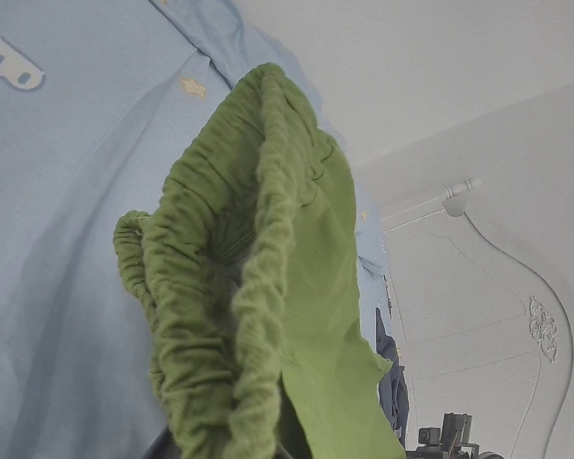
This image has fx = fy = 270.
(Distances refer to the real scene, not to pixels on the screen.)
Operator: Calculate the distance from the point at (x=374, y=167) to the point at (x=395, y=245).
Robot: ~2.2 ft
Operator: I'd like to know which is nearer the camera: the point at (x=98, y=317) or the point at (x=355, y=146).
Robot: the point at (x=98, y=317)
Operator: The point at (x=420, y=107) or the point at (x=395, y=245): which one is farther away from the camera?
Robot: the point at (x=420, y=107)
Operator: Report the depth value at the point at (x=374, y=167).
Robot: ~5.7 ft
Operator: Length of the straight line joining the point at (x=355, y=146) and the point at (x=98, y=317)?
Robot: ~5.7 ft
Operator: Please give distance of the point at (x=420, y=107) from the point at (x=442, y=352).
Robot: ~4.2 ft
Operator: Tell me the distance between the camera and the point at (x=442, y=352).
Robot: ~2.9 ft
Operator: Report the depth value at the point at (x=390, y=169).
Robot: ~5.4 ft
